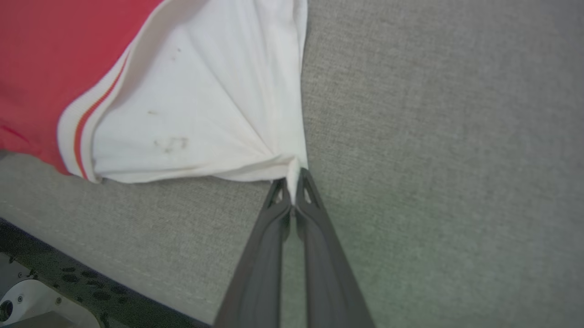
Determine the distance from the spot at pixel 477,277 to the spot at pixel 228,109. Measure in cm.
17.3 cm
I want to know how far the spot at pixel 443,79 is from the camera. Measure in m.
0.128 m
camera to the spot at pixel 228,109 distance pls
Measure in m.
0.124 m
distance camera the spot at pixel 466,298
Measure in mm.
124 mm
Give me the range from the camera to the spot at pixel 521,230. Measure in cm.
12.2 cm
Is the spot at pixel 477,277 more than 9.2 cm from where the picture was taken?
yes
